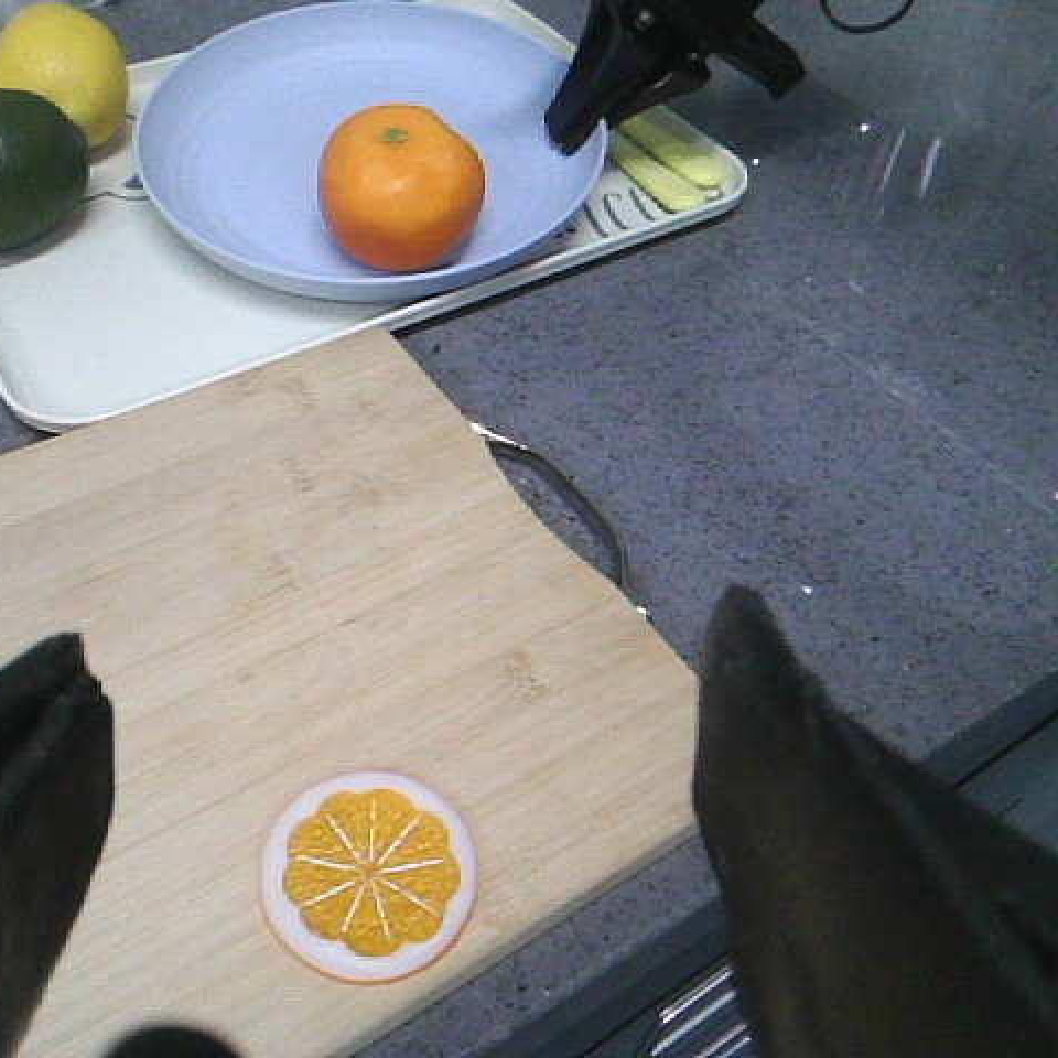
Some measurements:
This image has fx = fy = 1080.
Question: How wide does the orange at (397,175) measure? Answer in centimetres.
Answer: 7.2 centimetres

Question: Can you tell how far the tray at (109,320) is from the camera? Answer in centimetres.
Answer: 47.7 centimetres

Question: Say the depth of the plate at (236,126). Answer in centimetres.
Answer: 58.9 centimetres

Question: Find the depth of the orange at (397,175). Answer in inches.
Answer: 18.3 inches

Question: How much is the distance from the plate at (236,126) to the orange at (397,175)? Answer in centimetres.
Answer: 16.6 centimetres

